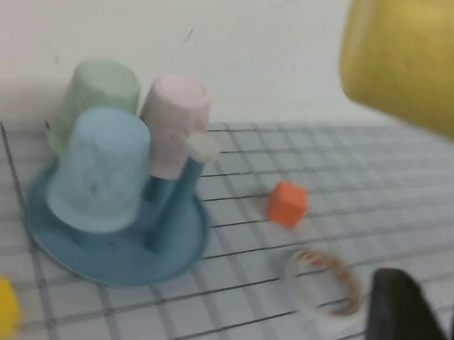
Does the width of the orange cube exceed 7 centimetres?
No.
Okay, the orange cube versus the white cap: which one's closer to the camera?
The white cap.
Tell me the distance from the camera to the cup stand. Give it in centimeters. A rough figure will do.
Around 52 centimetres.
